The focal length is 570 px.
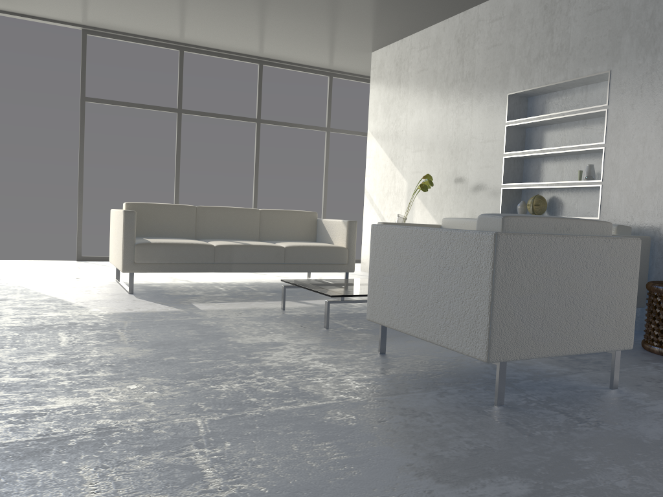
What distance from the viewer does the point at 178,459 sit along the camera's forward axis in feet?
4.66

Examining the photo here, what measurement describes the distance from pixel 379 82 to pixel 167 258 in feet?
11.2

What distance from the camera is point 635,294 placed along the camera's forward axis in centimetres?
222

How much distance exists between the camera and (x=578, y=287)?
6.81 feet

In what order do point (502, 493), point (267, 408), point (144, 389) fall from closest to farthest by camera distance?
1. point (502, 493)
2. point (267, 408)
3. point (144, 389)

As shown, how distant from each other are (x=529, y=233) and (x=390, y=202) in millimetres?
4201

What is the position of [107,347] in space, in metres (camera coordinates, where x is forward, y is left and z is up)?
(2.50, 0.98, -0.43)

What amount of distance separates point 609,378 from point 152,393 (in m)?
1.82

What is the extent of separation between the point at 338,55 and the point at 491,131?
8.62 ft

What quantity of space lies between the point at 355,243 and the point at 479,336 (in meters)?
2.96

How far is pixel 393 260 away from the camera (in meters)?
2.42

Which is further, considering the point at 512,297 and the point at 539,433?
the point at 512,297

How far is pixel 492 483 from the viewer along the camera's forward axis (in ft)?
4.52

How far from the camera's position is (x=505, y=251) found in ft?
6.25

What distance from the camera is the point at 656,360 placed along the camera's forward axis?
2.78 metres

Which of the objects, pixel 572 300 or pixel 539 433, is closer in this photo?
pixel 539 433

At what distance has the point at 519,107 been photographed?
4.68m

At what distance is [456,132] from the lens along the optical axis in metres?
5.19

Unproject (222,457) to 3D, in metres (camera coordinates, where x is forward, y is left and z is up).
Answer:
(1.45, 0.28, -0.53)

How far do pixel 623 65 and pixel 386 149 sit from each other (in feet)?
9.24

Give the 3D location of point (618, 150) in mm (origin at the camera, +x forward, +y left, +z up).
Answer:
(3734, -1867, 638)

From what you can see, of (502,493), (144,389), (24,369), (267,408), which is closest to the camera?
(502,493)
